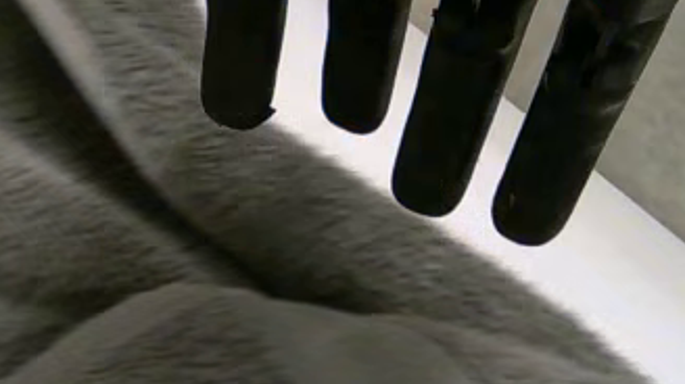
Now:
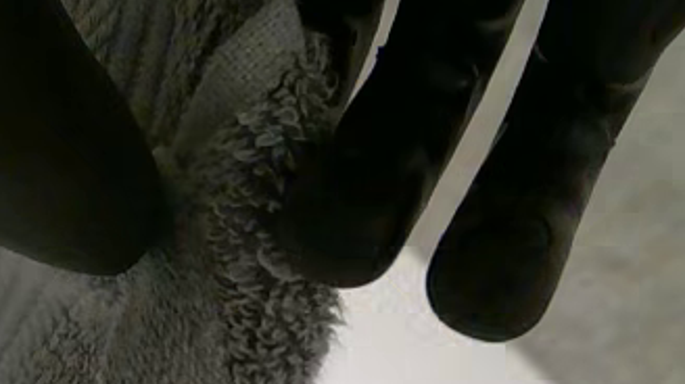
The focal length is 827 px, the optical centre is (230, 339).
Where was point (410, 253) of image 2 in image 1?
out of view
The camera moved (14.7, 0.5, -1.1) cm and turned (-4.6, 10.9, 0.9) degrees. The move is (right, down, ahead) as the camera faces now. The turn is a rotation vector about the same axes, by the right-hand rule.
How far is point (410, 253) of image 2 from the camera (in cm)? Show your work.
In image 1: out of view, so can't triangulate
Depth: about 70.5 cm
